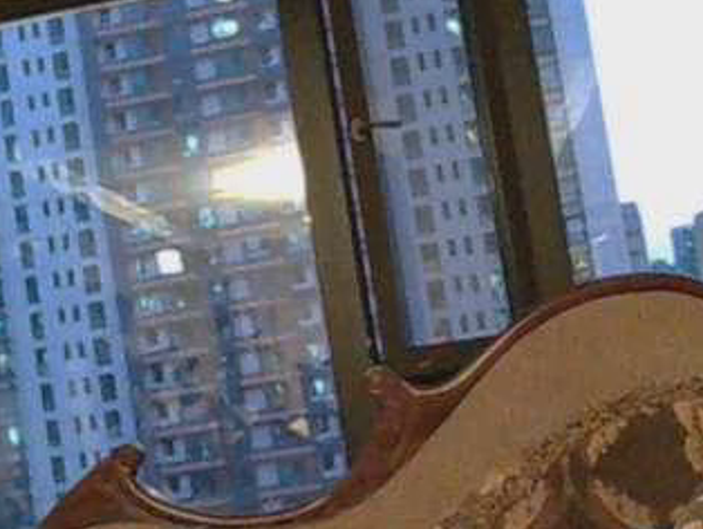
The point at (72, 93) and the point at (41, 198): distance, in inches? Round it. 13 in
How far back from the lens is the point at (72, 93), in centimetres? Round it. 270 cm
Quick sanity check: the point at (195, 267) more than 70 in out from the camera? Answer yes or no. yes
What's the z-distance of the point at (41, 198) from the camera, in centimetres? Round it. 268 cm
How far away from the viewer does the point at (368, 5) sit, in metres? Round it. 2.52 m
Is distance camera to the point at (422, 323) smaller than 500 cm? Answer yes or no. yes
